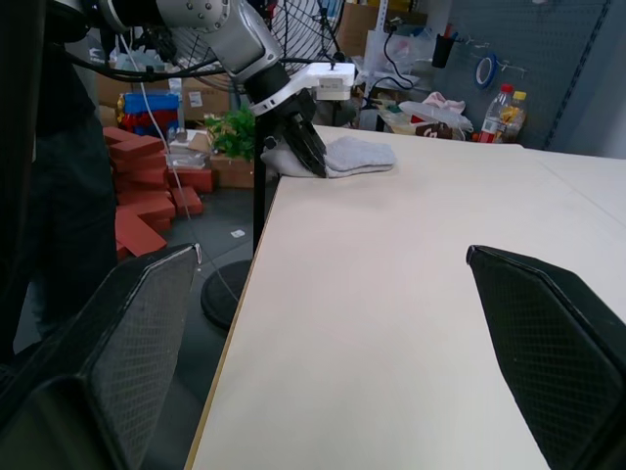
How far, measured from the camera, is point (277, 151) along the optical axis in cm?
44.5

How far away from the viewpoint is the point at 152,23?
1.183 ft

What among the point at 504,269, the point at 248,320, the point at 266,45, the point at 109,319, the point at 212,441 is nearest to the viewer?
the point at 109,319

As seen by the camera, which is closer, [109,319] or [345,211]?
[109,319]

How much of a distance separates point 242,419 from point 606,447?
169mm

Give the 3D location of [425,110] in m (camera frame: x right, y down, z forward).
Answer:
(0.403, -0.432, 1.369)

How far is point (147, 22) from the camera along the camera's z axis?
35.8cm

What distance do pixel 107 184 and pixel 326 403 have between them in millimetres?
663

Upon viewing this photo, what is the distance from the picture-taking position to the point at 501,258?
8.9 centimetres

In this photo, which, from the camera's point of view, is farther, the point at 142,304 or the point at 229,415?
the point at 229,415

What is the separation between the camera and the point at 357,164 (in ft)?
1.58

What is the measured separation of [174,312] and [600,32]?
3.380 ft

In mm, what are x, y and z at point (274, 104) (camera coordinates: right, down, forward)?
(-41, -134, 406)

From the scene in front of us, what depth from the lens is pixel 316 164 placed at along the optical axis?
450 mm

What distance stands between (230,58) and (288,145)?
0.11 meters

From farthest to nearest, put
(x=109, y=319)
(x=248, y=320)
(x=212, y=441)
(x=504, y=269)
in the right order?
(x=248, y=320) → (x=212, y=441) → (x=504, y=269) → (x=109, y=319)

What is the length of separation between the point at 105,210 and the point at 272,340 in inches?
24.05

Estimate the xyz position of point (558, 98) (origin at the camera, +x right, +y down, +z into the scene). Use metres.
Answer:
(0.567, -0.305, 0.876)

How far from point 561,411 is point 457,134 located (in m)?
1.32

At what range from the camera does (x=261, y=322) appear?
0.830ft

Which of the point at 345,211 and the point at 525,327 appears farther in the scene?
the point at 345,211

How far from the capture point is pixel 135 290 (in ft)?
0.22

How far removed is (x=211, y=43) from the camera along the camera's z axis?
0.38m
